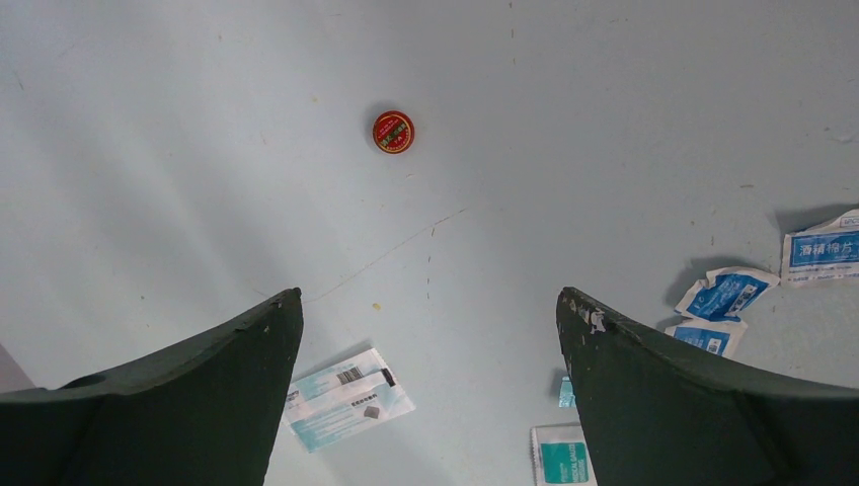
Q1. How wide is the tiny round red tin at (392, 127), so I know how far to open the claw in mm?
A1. 25 mm.

